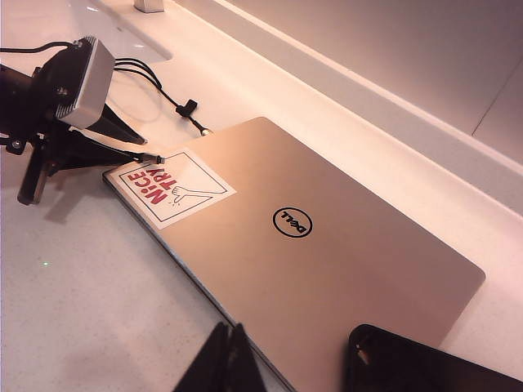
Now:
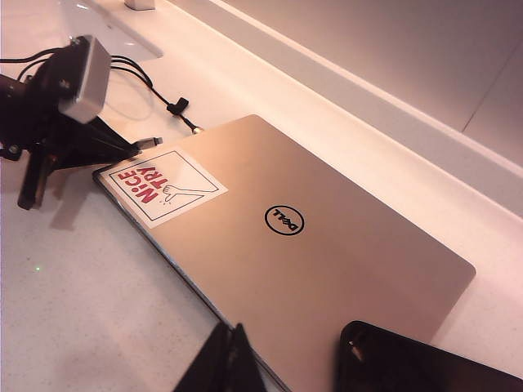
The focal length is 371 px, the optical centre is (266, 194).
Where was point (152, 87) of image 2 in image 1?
[161, 89]
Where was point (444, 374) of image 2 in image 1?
[452, 379]
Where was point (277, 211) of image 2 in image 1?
[285, 214]
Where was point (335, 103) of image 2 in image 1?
[343, 105]
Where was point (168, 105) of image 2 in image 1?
[177, 107]
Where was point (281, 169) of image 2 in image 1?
[289, 171]
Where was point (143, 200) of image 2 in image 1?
[152, 201]
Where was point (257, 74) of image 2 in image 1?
[266, 76]
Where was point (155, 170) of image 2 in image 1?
[164, 171]
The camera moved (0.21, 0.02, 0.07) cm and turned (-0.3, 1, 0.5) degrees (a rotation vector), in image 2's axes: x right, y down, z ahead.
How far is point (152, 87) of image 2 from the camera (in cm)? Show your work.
Same point in image 1: (161, 89)
Lens distortion: small
Corrected for the turn = (161, 89) rotated by (0.3, -1, -0.5) degrees = (153, 87)
Shift in x = 153 − 152 = 1 px, too small to triangulate
Depth ≈ 53.9 cm
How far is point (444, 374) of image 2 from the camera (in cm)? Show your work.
Same point in image 1: (452, 379)
Lens distortion: small
Corrected for the turn = (452, 379) rotated by (0.3, -1, -0.5) degrees = (445, 373)
Shift in x = 445 − 444 = 1 px, too small to triangulate
Depth ≈ 27.6 cm
